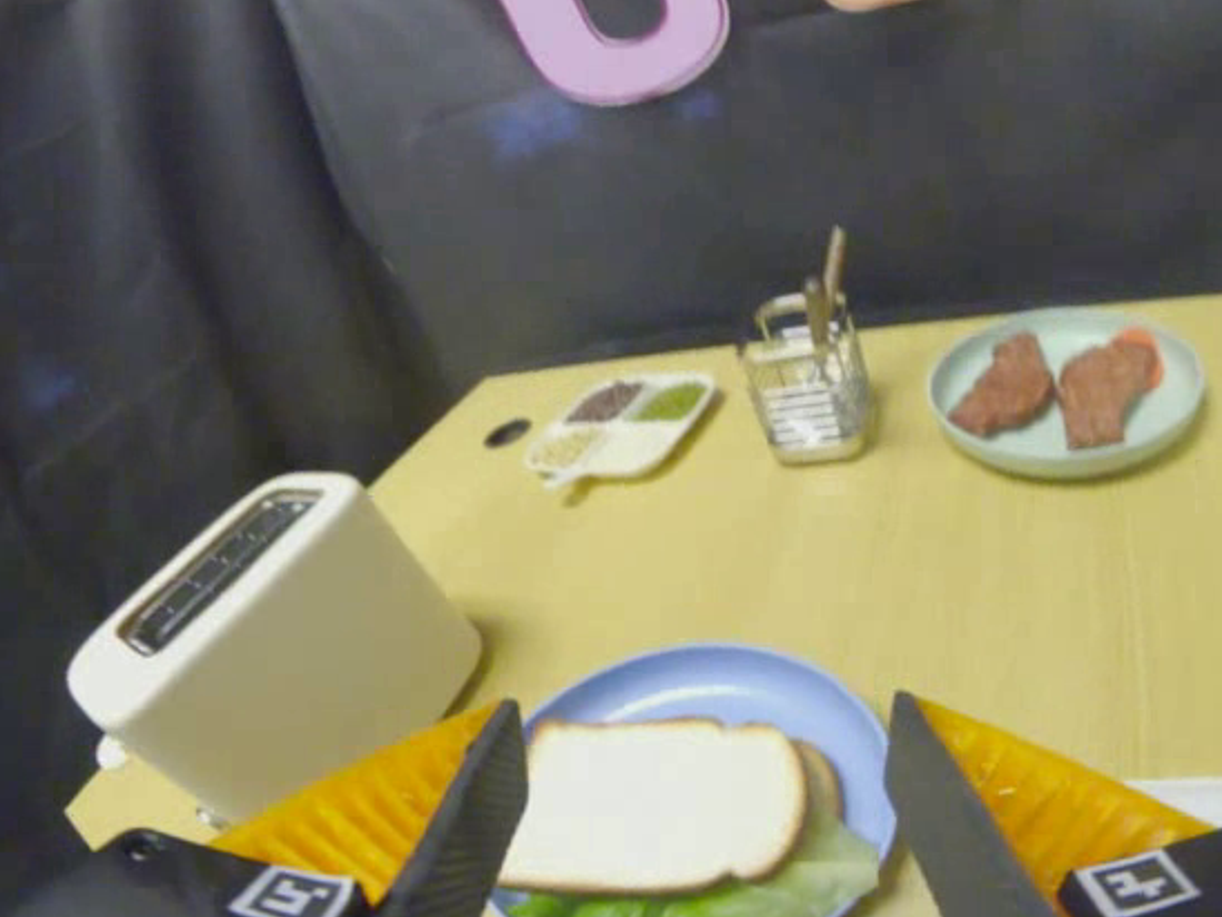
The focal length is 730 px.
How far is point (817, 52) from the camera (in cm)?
62.3
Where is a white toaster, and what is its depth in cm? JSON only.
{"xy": [284, 654], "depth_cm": 31.4}
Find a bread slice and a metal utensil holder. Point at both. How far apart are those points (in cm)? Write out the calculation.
Bread slice: at (670, 799), depth ≈ 28.4 cm
Metal utensil holder: at (810, 387), depth ≈ 51.0 cm
Offset across the image ≈ 23.8 cm
Depth offset = 51.0 - 28.4 = 22.6 cm
Total distance = √(offset across the image² + depth offset²) = √(23.8² + 22.6²) = 32.8 cm
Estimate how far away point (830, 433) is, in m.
0.520
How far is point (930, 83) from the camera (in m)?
0.606
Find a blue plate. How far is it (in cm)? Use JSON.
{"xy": [721, 681], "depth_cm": 35.9}
